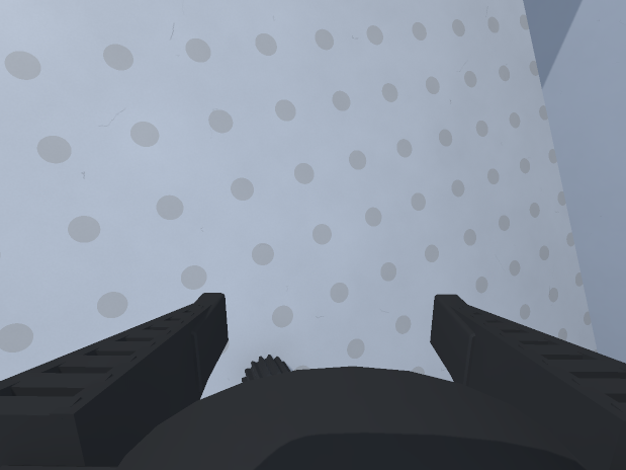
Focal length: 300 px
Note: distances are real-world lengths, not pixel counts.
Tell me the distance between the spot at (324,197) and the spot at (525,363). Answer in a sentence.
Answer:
I get 13.9 cm.
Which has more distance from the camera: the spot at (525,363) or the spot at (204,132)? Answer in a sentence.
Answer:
It would be the spot at (204,132).
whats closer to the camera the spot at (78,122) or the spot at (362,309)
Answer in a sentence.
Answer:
The spot at (78,122) is the nearer one.
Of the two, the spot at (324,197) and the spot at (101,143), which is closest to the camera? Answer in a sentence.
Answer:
The spot at (101,143) is the nearer one.
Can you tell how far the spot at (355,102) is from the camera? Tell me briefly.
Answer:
Looks like 19.1 cm.
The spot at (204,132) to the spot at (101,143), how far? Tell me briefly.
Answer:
Just about 4.8 cm.
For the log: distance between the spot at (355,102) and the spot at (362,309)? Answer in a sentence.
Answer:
My estimate is 13.3 cm.
